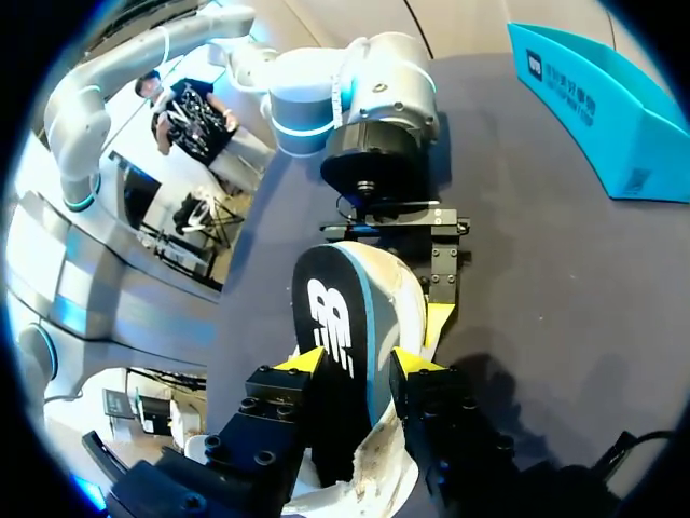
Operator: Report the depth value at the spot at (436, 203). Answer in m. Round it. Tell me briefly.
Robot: That's 0.16 meters.
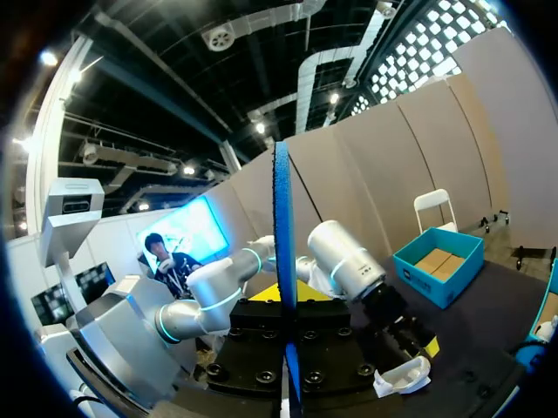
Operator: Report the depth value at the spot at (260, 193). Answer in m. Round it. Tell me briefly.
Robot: That's 1.94 meters.
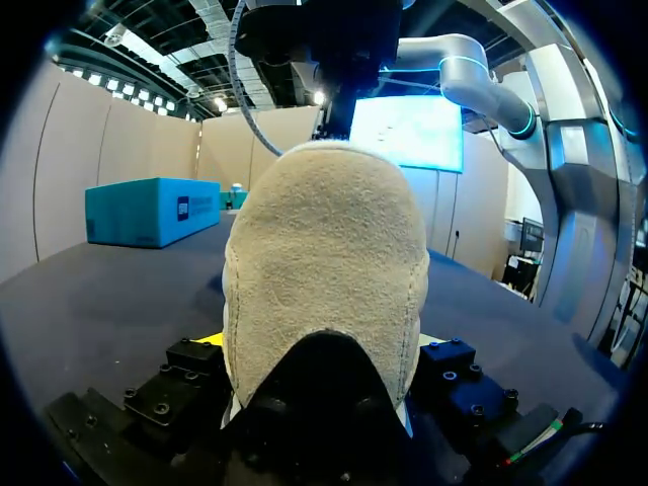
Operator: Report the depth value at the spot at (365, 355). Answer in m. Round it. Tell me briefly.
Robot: That's 0.05 meters.
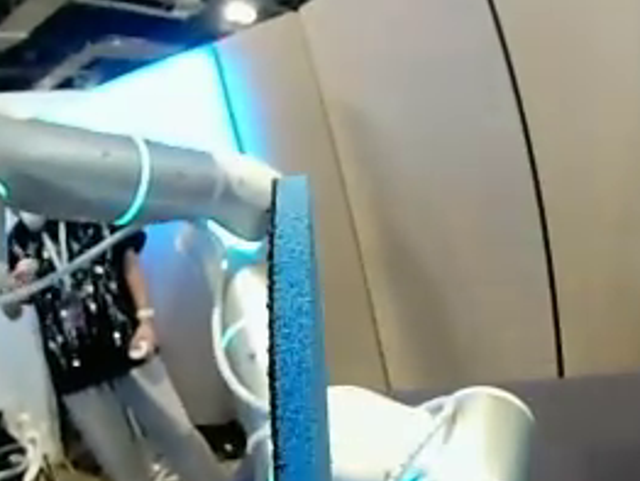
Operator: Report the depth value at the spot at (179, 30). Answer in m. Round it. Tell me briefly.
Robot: That's 4.41 meters.
